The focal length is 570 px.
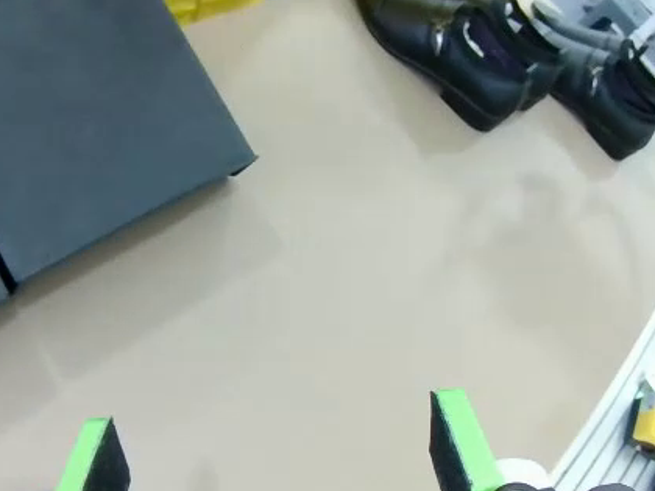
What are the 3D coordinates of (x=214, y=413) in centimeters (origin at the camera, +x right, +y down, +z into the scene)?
(-8.5, 13.0, 41.7)

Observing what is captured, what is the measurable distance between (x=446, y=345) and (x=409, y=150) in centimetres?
21.5

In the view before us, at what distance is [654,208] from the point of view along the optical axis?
75.2 centimetres

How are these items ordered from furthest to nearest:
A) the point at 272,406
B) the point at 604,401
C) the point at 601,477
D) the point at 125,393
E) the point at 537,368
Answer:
the point at 604,401 → the point at 601,477 → the point at 537,368 → the point at 272,406 → the point at 125,393

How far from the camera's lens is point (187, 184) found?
41.9 cm

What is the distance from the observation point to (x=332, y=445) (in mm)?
439

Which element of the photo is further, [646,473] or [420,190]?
[646,473]

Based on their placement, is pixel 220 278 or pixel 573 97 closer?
pixel 220 278

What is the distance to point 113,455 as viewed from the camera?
0.12m

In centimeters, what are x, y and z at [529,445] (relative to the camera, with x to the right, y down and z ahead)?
(20.0, 19.1, 50.6)

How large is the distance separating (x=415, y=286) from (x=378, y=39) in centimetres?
31.9

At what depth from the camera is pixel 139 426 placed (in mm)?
391

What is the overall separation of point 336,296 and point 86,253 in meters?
0.22

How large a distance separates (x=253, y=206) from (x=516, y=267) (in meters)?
0.29

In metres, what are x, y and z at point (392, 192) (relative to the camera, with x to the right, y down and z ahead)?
(0.066, -0.054, 0.572)

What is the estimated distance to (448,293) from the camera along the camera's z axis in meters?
0.54

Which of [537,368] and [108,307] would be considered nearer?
[108,307]

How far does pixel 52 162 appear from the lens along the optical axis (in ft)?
1.22

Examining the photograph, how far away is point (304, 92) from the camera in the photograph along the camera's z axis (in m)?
0.59

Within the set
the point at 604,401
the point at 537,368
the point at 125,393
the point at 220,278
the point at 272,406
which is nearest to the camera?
the point at 125,393

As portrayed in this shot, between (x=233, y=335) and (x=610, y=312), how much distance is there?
45.1cm

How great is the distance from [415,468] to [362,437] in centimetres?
5.7

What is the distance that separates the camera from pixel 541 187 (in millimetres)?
664
